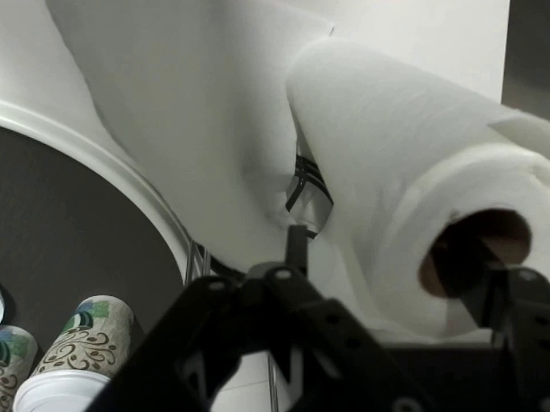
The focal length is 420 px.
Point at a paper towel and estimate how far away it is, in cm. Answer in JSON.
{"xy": [433, 156], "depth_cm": 14.0}
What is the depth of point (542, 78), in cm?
62.9
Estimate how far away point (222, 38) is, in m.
0.355
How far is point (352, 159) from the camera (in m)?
0.186
